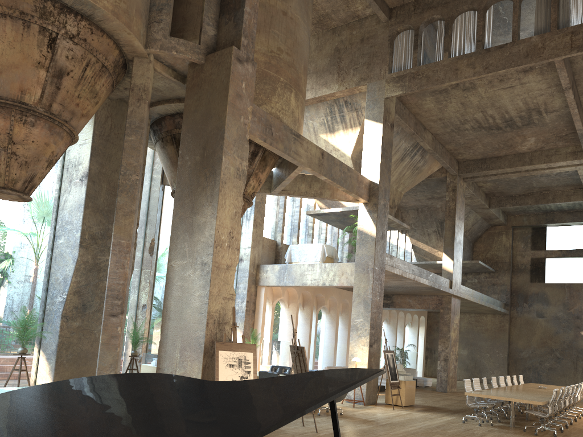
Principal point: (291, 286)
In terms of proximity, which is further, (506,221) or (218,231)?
(506,221)

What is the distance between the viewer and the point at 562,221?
2629 cm

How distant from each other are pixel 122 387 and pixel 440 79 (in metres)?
14.1

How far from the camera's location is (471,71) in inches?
515

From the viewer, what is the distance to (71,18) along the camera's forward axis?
7.58m

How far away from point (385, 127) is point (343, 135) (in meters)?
2.26

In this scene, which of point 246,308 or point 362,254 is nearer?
point 362,254

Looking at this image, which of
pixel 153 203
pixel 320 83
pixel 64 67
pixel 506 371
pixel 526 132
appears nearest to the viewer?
pixel 64 67

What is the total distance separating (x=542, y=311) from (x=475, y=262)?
16.1ft

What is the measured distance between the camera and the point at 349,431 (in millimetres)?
9499

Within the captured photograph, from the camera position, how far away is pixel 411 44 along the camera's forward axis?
47.7ft

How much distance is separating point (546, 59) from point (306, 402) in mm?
13563

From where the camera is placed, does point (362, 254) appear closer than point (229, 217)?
No

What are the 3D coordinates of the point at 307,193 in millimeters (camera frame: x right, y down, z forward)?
(462, -2648, 14249)

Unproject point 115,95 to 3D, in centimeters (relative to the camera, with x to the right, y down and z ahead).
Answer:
(-362, -392, 1028)

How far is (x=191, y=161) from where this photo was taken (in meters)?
8.65

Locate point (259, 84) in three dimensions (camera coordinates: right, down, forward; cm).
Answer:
(-68, -432, 1071)

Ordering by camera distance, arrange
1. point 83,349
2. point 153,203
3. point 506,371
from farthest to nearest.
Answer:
point 506,371, point 153,203, point 83,349

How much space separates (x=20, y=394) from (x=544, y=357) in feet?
93.7

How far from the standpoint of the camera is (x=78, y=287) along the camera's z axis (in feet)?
33.2

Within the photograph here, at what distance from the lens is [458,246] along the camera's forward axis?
20548 millimetres

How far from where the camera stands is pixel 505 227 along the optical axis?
27.9m

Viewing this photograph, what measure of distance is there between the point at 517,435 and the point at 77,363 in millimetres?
9328
